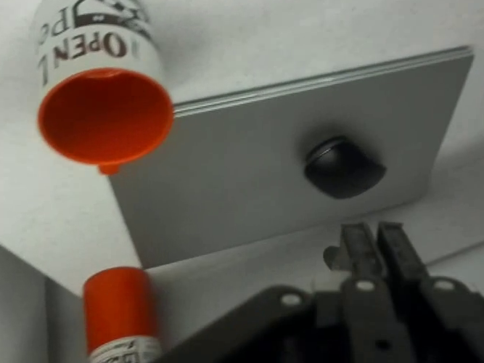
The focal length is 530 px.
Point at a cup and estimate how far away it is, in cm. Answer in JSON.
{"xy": [104, 108], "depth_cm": 36.2}
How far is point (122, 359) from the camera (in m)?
0.57
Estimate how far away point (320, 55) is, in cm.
47.7
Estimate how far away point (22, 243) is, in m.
0.56
